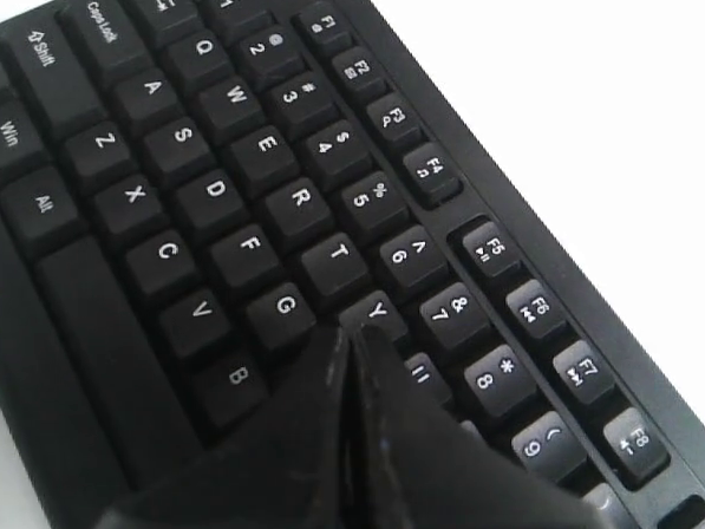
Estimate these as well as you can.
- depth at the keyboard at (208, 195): 6.1 inches.
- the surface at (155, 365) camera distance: 5.6 inches.
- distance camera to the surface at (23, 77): 6.4 inches.
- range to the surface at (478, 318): 6.0 inches.
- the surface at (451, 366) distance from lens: 5.9 inches.
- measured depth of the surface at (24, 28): 6.6 inches.
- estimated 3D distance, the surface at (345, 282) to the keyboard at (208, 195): 1.7 inches.
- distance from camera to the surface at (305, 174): 6.4 inches.
